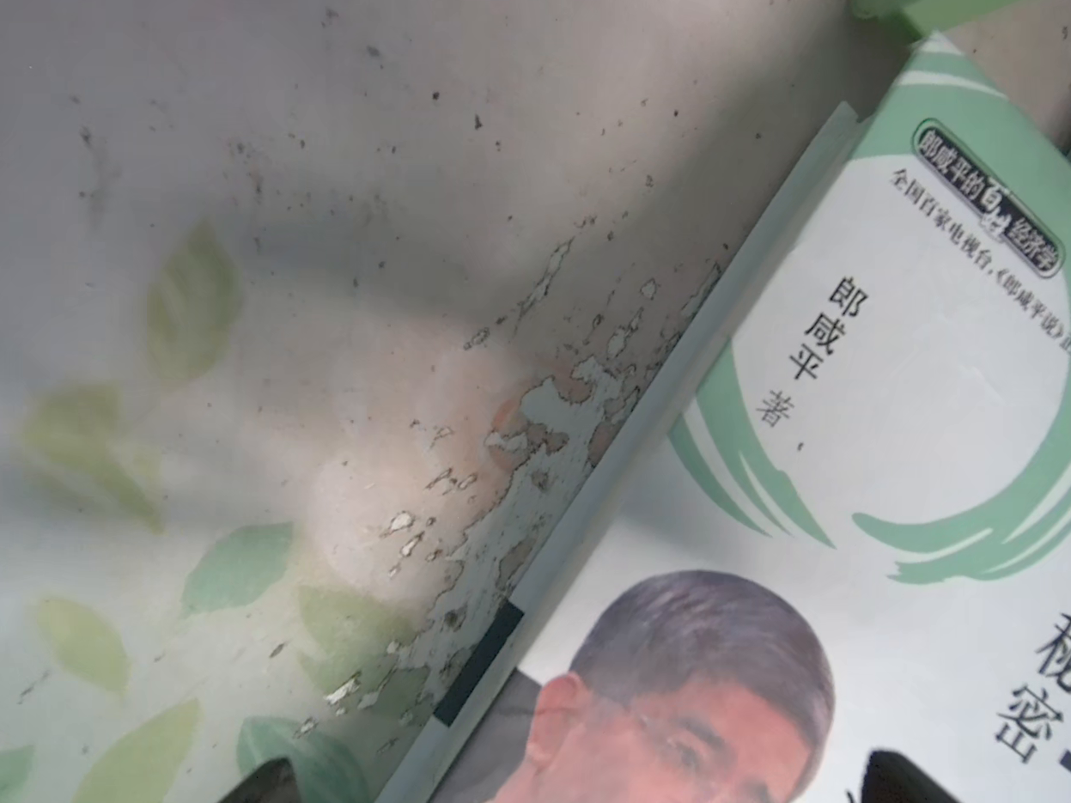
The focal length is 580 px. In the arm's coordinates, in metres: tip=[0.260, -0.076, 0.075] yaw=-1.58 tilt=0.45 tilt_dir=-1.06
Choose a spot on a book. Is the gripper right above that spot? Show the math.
Book: pixel (981, 533)
Spot straight below the gripper: (519, 676)
Offset right in the image ~ 0.101 m
Offset up in the image ~ 0.023 m
Image right, in the arm's axes = (cos(yaw), sin(yaw)) = (cos(-1.58), sin(-1.58)) = (-0.009, -1.000)
Image up, in the arm's axes = (-sin(yaw), cos(yaw)) = (1.000, -0.009)
Move = offset right * image right + offset up * image up = 0.101 * (-0.009, -1.000) + 0.023 * (1.000, -0.009) = (0.022, -0.101) m
New position = tip + move = (0.260, -0.076) + (0.022, -0.101) = (0.282, -0.177) m
Distance to move = sqrt(0.022**2 + (-0.101)**2) = 0.103 m
Lined up (within 0.02 m)? 0.103 >= 0.02, so no
